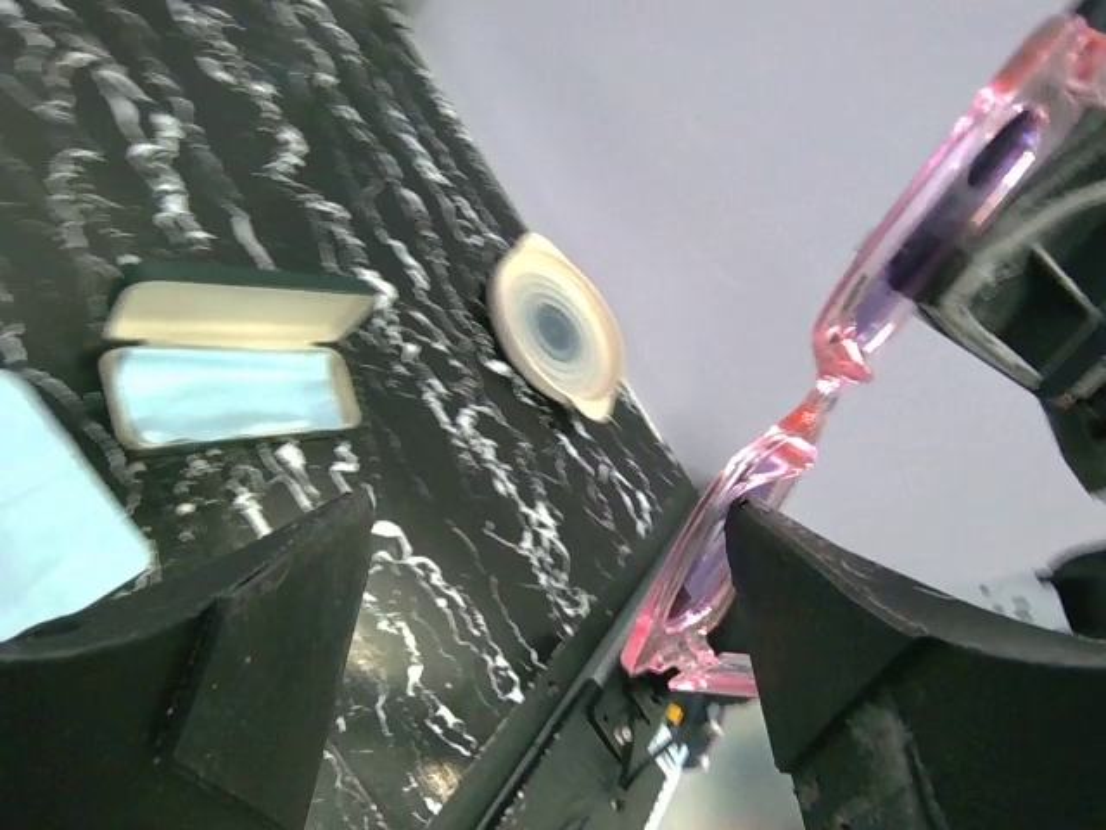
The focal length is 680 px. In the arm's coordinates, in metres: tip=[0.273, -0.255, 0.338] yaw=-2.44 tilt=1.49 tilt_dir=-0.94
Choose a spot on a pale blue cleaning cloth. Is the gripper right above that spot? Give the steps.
Pale blue cleaning cloth: at (71, 545)
Spot straight below the gripper: (120, 714)
Error right in the picture ≈ -0.052 m
Error up in the picture ≈ 0.078 m
Picture right, in the arm's axes = (cos(yaw), sin(yaw)) = (cos(-2.44), sin(-2.44)) = (-0.764, -0.645)
Picture up, in the arm's axes = (-sin(yaw), cos(yaw)) = (0.645, -0.764)
Move = error right × picture right + error up × picture up = -0.052 × (-0.764, -0.645) + 0.078 × (0.645, -0.764) = (0.090, -0.026) m
Target = tip + move = (0.273, -0.255) + (0.090, -0.026) = (0.363, -0.281) m
Distance to move = √(0.090² + (-0.026)²) = 0.094 m
Lined up (within 0.02 m)? 0.094 ≥ 0.02, so no
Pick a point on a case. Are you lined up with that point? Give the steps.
Case: at (220, 355)
Spot straight below the gripper: (120, 714)
Error right in the picture ≈ -0.019 m (measured parallel to the ground, though from here the point appears right of the landing spot)
Error up in the picture ≈ 0.221 m
Picture right, in the arm's axes = (cos(yaw), sin(yaw)) = (cos(-2.44), sin(-2.44)) = (-0.764, -0.645)
Picture up, in the arm's axes = (-sin(yaw), cos(yaw)) = (0.645, -0.764)
Move = error right × picture right + error up × picture up = -0.019 × (-0.764, -0.645) + 0.221 × (0.645, -0.764) = (0.157, -0.157) m
Target = tip + move = (0.273, -0.255) + (0.157, -0.157) = (0.430, -0.412) m
Distance to move = √(0.157² + (-0.157)²) = 0.222 m
Lined up (within 0.02 m)? 0.222 ≥ 0.02, so no
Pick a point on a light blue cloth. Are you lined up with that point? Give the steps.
Light blue cloth: at (182, 396)
Spot straight below the gripper: (120, 714)
Error right in the picture ≈ -0.030 m (measured parallel to the ground, though from here the point appears right of the landing spot)
Error up in the picture ≈ 0.183 m
Picture right, in the arm's axes = (cos(yaw), sin(yaw)) = (cos(-2.44), sin(-2.44)) = (-0.764, -0.645)
Picture up, in the arm's axes = (-sin(yaw), cos(yaw)) = (0.645, -0.764)
Move = error right × picture right + error up × picture up = -0.030 × (-0.764, -0.645) + 0.183 × (0.645, -0.764) = (0.141, -0.120) m
Target = tip + move = (0.273, -0.255) + (0.141, -0.120) = (0.414, -0.375) m
Distance to move = √(0.141² + (-0.120)²) = 0.185 m
Lined up (within 0.02 m)? 0.185 ≥ 0.02, so no
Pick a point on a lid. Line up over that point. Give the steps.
Lid: at (182, 303)
Spot straight below the gripper: (120, 714)
Error right in the picture ≈ -0.056 m (measured parallel to the ground, though from here the point appears right of the landing spot)
Error up in the picture ≈ 0.213 m
Picture right, in the arm's axes = (cos(yaw), sin(yaw)) = (cos(-2.44), sin(-2.44)) = (-0.764, -0.645)
Picture up, in the arm's axes = (-sin(yaw), cos(yaw)) = (0.645, -0.764)
Move = error right × picture right + error up × picture up = -0.056 × (-0.764, -0.645) + 0.213 × (0.645, -0.764) = (0.180, -0.127) m
Target = tip + move = (0.273, -0.255) + (0.180, -0.127) = (0.453, -0.382) m
Distance to move = √(0.180² + (-0.127)²) = 0.220 m
Already lined up (within 0.02 m)? 0.220 ≥ 0.02, so no
